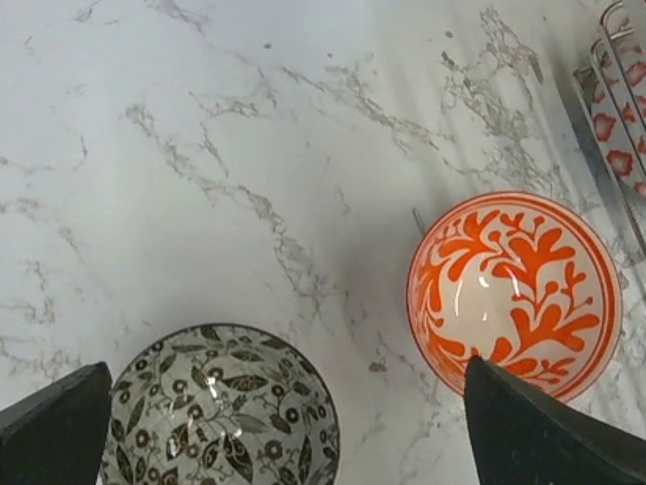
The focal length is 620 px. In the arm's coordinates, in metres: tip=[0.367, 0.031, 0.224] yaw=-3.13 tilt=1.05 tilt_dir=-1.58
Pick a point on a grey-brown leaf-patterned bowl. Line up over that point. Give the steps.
Grey-brown leaf-patterned bowl: pixel (223, 441)
Spot straight below the gripper: (282, 392)
Gap right in the picture ~ -0.032 m
Gap up in the picture ~ -0.027 m
Picture right, in the arm's axes = (cos(yaw), sin(yaw)) = (cos(-3.13), sin(-3.13)) = (-1.000, -0.012)
Picture up, in the arm's axes = (-sin(yaw), cos(yaw)) = (0.012, -1.000)
Move = gap right * picture right + gap up * picture up = -0.032 * (-1.000, -0.012) + (-0.027) * (0.012, -1.000) = (0.032, 0.027) m
New position = tip + move = (0.367, 0.031) + (0.032, 0.027) = (0.399, 0.058) m
Length of the move = sqrt(0.032**2 + 0.027**2) = 0.042 m
Lined up already (within 0.02 m)? 0.042 >= 0.02, so no
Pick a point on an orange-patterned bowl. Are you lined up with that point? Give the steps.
Orange-patterned bowl: pixel (511, 284)
Spot straight below the gripper: (282, 392)
Gap right in the picture ~ 0.136 m
Gap up in the picture ~ 0.061 m
Picture right, in the arm's axes = (cos(yaw), sin(yaw)) = (cos(-3.13), sin(-3.13)) = (-1.000, -0.012)
Picture up, in the arm's axes = (-sin(yaw), cos(yaw)) = (0.012, -1.000)
Move = gap right * picture right + gap up * picture up = 0.136 * (-1.000, -0.012) + 0.061 * (0.012, -1.000) = (-0.135, -0.063) m
New position = tip + move = (0.367, 0.031) + (-0.135, -0.063) = (0.232, -0.032) m
Length of the move = sqrt((-0.135)**2 + (-0.063)**2) = 0.149 m
Lined up (within 0.02 m)? 0.149 >= 0.02, so no
